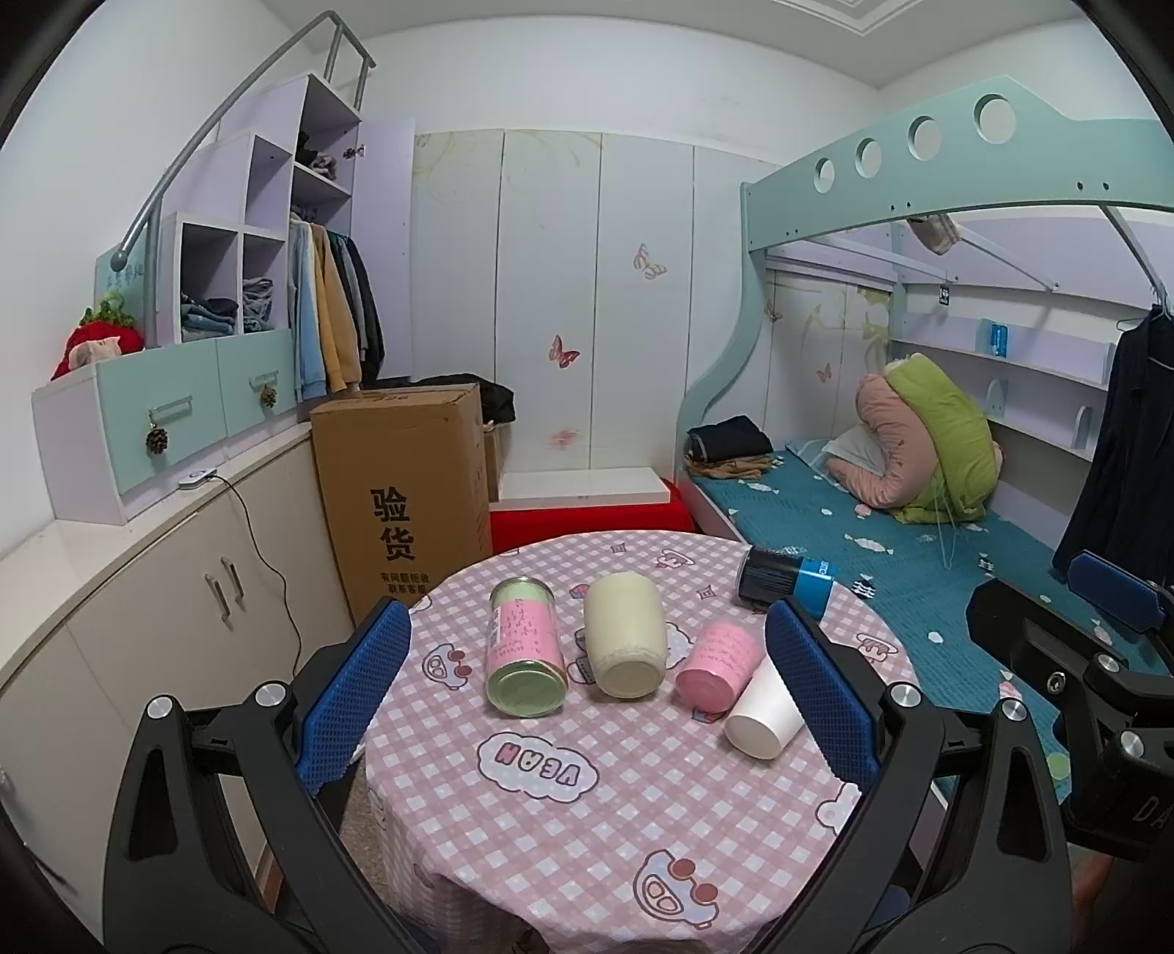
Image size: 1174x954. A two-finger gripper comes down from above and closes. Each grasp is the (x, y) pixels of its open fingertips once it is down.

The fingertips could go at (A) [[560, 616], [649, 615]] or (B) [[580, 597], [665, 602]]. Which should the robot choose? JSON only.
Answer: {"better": "B", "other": "finger_hits_object"}

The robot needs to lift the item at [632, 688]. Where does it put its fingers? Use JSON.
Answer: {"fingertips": [[575, 633], [673, 630]]}

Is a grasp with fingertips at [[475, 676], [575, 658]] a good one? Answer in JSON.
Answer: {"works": true}

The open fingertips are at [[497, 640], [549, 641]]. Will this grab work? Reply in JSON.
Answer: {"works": false, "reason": "too_narrow"}

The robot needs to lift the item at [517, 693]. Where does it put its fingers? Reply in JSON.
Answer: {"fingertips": [[478, 643], [568, 638]]}

